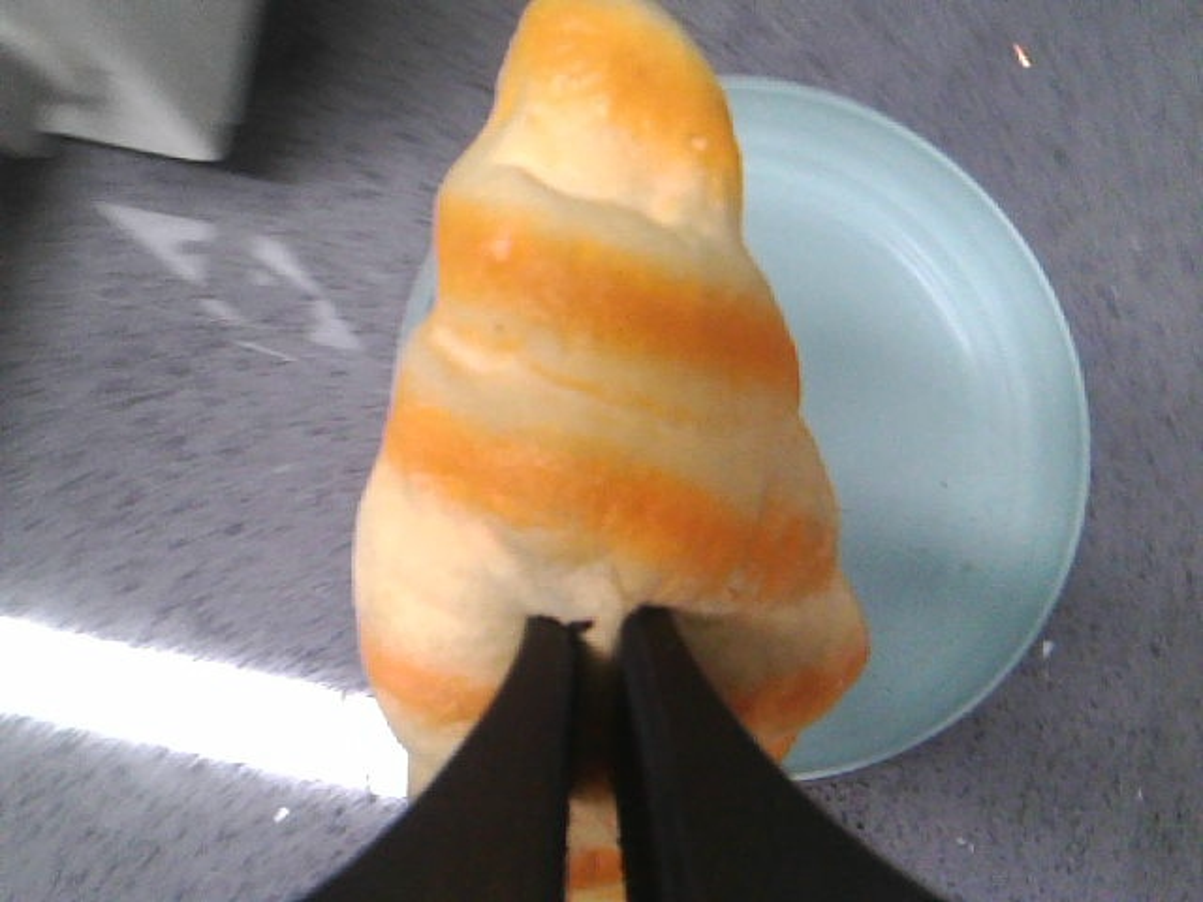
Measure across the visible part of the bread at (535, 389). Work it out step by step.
Actual size ≈ 5.6 cm
Edges: (393, 403), (798, 365)
Apparent size = √((798 - 393)² + (403 - 365)²) = 407 px
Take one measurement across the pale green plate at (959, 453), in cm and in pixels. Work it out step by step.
Actual size ≈ 17.8 cm
Edges: (896, 124), (949, 726)
Apparent size = √((949 - 896)² + (726 - 124)²) = 604 px
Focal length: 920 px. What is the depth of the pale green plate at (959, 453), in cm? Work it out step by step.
Depth = focal length · actual size / apparent size = 920 · 17.8 / 604 = 27.1 cm
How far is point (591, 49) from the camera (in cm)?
11.8
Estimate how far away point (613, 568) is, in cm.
11.0
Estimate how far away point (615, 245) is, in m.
0.111
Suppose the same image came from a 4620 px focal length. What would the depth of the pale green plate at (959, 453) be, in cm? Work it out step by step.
Depth = focal length · actual size / apparent size = 4620 · 17.8 / 604 = 136.2 cm
